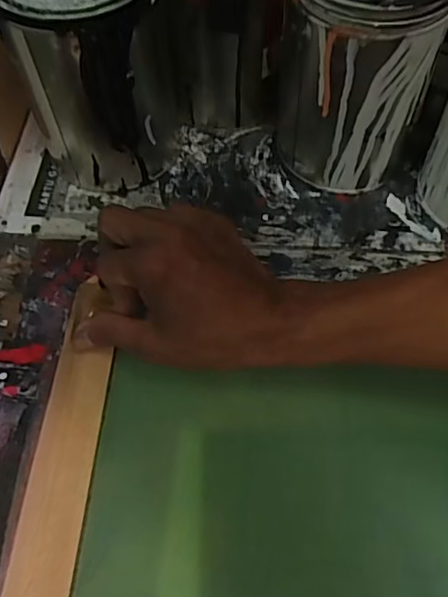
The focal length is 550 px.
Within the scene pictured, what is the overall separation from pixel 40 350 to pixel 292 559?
190 millimetres

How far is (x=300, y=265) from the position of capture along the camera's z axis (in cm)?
37.0

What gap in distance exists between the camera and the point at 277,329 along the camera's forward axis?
1.027 feet

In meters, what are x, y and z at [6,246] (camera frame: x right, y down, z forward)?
(-0.160, -0.039, 0.419)

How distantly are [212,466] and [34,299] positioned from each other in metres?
0.154

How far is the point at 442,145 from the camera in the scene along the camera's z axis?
0.382 meters

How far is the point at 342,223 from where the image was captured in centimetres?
42.2

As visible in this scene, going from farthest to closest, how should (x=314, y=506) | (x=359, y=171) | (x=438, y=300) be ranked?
(x=359, y=171)
(x=314, y=506)
(x=438, y=300)

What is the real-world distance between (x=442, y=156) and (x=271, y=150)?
142 mm

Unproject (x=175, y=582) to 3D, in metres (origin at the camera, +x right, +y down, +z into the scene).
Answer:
(-0.026, 0.155, 0.305)

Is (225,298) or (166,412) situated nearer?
(225,298)

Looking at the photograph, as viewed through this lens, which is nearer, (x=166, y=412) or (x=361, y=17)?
(x=361, y=17)

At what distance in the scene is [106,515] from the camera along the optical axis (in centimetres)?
32.0

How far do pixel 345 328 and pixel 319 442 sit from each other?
0.084 metres

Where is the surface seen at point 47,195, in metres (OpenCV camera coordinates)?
(-0.139, -0.081, 0.443)

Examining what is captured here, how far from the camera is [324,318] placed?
30.5 cm

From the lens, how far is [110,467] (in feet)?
1.096

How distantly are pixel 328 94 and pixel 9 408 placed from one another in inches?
11.00

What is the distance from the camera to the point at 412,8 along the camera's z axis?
0.305m

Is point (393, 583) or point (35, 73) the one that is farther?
point (35, 73)

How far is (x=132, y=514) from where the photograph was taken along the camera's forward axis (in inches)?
12.65

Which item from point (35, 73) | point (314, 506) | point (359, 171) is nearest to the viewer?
point (314, 506)

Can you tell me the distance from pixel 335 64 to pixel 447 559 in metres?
0.301
